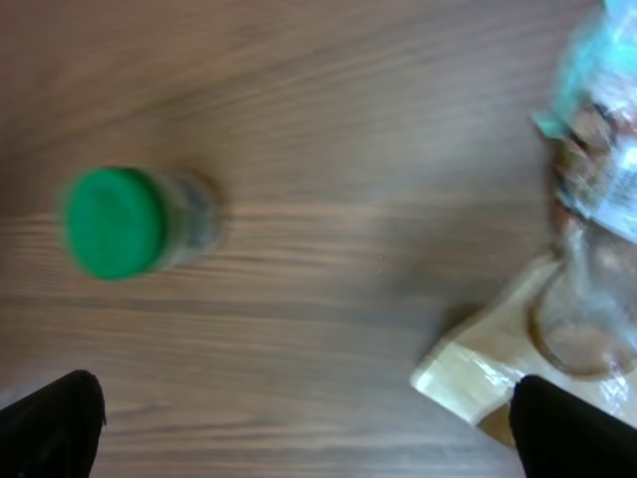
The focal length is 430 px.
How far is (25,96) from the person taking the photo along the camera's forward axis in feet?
1.168

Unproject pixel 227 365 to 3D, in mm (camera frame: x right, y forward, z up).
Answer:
(-70, 331, -98)

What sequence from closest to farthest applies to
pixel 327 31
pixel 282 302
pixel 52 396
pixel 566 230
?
pixel 52 396 → pixel 566 230 → pixel 327 31 → pixel 282 302

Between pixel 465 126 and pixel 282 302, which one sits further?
pixel 282 302

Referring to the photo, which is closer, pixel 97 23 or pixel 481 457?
pixel 481 457

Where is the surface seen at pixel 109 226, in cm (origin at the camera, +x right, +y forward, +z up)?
(-11.8, 24.1, 0.7)

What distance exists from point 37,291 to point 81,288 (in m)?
0.052

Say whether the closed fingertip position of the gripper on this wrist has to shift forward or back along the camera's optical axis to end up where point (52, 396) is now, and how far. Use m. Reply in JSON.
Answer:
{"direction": "back", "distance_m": 0.017}

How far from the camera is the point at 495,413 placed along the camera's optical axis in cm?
25.8

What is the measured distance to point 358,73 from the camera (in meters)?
0.273

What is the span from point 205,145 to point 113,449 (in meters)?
0.284

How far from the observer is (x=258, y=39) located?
0.290 meters

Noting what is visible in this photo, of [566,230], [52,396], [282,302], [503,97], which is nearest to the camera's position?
[52,396]

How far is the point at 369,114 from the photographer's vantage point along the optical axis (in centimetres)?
27.4

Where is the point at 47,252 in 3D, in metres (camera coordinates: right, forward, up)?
(-0.239, 0.372, -0.012)

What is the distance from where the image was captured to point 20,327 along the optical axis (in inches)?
15.51

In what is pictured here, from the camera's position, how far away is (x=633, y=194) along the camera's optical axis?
7.76 inches

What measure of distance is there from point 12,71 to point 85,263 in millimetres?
228

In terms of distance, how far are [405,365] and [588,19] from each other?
229 mm

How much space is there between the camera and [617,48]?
21.7 centimetres

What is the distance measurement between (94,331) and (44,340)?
0.062m

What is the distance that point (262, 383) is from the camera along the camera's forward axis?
0.324 metres

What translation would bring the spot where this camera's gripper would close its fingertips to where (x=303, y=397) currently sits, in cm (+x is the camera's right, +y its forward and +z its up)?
(-0.9, 22.1, -8.2)

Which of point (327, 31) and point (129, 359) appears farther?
point (129, 359)

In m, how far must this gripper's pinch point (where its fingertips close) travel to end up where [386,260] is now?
0.195

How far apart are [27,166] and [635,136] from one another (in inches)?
16.96

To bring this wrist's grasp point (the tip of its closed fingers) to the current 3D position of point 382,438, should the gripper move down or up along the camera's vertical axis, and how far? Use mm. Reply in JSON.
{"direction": "down", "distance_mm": 105}
